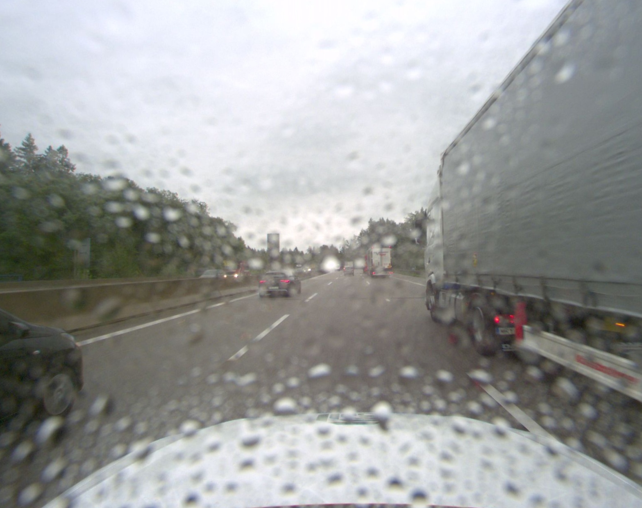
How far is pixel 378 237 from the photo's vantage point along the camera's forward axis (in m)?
50.1

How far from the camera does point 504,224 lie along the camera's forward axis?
487 cm

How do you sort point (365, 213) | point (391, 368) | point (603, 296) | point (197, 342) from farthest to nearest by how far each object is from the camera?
1. point (365, 213)
2. point (197, 342)
3. point (391, 368)
4. point (603, 296)

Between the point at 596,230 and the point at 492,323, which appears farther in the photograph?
the point at 492,323

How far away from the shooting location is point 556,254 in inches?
154

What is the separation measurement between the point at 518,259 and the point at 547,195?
138 cm

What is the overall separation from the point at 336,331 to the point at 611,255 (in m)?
6.56

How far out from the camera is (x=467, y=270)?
23.1 ft

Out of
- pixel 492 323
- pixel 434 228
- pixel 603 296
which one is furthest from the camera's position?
pixel 434 228

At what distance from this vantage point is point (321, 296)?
19.9 metres

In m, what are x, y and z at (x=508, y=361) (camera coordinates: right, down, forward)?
(2.58, 1.45, 5.25)

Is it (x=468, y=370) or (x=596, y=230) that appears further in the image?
(x=468, y=370)

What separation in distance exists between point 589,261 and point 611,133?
42.2 inches

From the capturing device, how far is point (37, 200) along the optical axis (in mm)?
62065

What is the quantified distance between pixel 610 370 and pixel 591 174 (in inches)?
65.9

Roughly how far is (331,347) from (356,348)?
0.46m

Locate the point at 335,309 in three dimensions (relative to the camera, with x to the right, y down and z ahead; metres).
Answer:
(0.58, 1.96, 14.12)

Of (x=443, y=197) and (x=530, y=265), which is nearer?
(x=530, y=265)

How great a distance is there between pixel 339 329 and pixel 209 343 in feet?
9.97

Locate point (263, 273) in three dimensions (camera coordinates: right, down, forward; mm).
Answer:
(-2625, 909, 18859)

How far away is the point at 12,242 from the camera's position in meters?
59.5

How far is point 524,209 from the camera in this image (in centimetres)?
471

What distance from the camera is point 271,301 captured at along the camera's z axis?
18.6m
